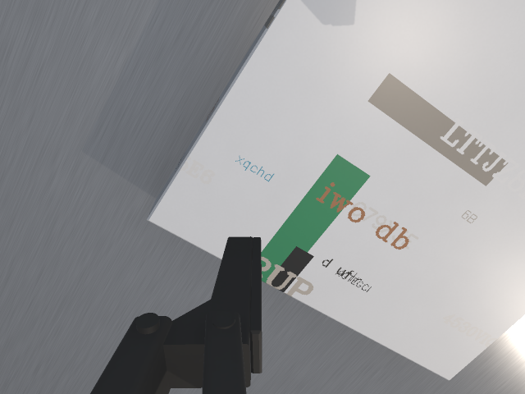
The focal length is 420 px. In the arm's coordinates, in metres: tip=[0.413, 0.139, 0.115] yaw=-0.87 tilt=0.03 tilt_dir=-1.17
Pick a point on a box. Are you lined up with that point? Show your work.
Box: at (374, 169)
Going straight down, the gripper lands at: (369, 185)
Error right in the picture ≈ 0.002 m
Error up in the picture ≈ 0.007 m
Picture right, in the arm's axes = (cos(yaw), sin(yaw)) = (cos(-0.87), sin(-0.87)) = (0.645, -0.764)
Picture up, in the arm's axes = (-sin(yaw), cos(yaw)) = (0.764, 0.645)
Move = error right × picture right + error up × picture up = 0.002 × (0.645, -0.764) + 0.007 × (0.764, 0.645) = (0.007, 0.003) m
Target = tip + move = (0.413, 0.139) + (0.007, 0.003) = (0.420, 0.142) m
Length of the move = √(0.007² + 0.003²) = 0.008 m
Lined up (within 0.02 m)? 0.008 < 0.02, so yes
